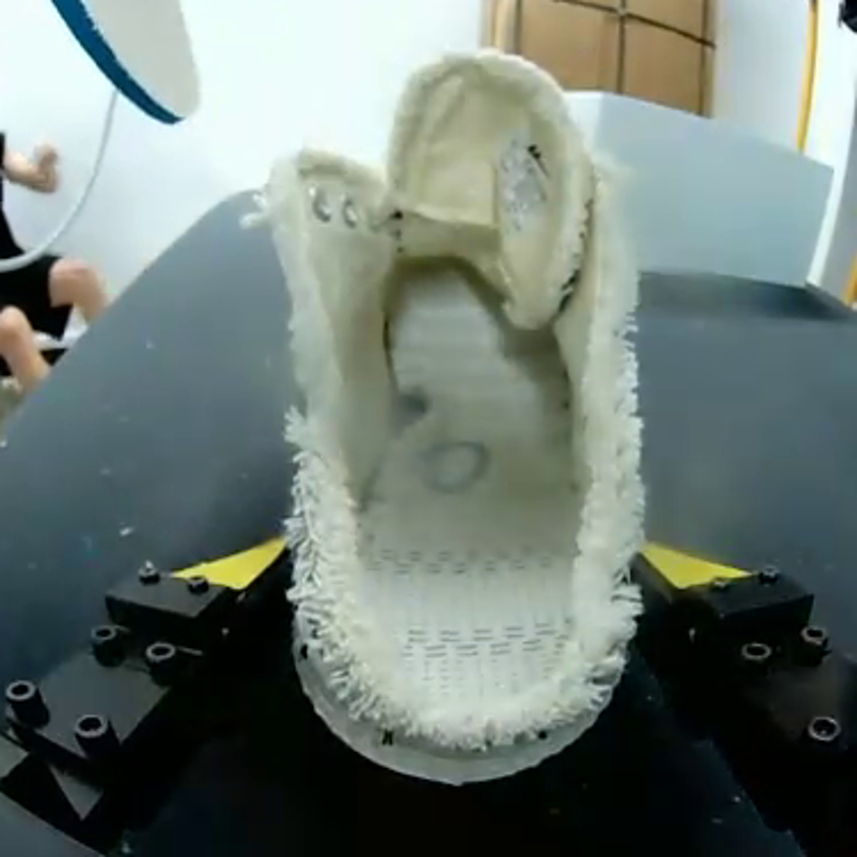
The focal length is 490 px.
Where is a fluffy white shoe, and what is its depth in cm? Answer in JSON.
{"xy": [464, 528], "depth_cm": 12.7}
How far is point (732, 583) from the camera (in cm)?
7.8
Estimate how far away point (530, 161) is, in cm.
13.5
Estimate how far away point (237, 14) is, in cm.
102.5
